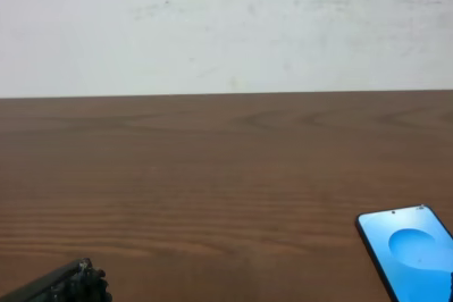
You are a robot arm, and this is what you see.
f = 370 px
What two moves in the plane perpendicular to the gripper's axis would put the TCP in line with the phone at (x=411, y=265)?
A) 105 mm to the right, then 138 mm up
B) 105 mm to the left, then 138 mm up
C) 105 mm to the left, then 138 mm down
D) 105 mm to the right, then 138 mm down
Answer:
D
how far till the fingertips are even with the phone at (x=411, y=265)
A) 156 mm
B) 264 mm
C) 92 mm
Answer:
A
